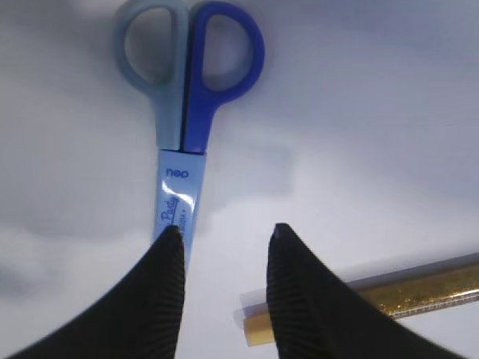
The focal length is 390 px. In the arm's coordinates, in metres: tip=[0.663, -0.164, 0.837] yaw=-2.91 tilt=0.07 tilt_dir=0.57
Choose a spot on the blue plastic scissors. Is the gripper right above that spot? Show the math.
Blue plastic scissors: at (184, 98)
Going straight down, the gripper lands at: (226, 175)
Offset right in the image ≈ -0.016 m
Offset up in the image ≈ 0.032 m
Image right, in the arm's axes = (cos(yaw), sin(yaw)) = (cos(-2.91), sin(-2.91)) = (-0.973, -0.230)
Image up, in the arm's axes = (-sin(yaw), cos(yaw)) = (0.230, -0.973)
Move = offset right × image right + offset up × image up = -0.016 × (-0.973, -0.230) + 0.032 × (0.230, -0.973) = (0.023, -0.027) m
New position = tip + move = (0.663, -0.164) + (0.023, -0.027) = (0.686, -0.191) m
Distance to move = √(0.023² + (-0.027)²) = 0.035 m
Lined up (within 0.02 m)? 0.035 ≥ 0.02, so no
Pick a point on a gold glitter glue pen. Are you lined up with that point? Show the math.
Gold glitter glue pen: at (399, 292)
Going straight down, the gripper lands at: (226, 175)
Offset right in the image ≈ 0.074 m
Offset up in the image ≈ -0.047 m
Image right, in the arm's axes = (cos(yaw), sin(yaw)) = (cos(-2.91), sin(-2.91)) = (-0.973, -0.230)
Image up, in the arm's axes = (-sin(yaw), cos(yaw)) = (0.230, -0.973)
Move = offset right × image right + offset up × image up = 0.074 × (-0.973, -0.230) + (-0.047) × (0.230, -0.973) = (-0.083, 0.029) m
New position = tip + move = (0.663, -0.164) + (-0.083, 0.029) = (0.580, -0.135) m
Distance to move = √((-0.083)² + 0.029²) = 0.088 m
Lined up (within 0.02 m)? 0.088 ≥ 0.02, so no
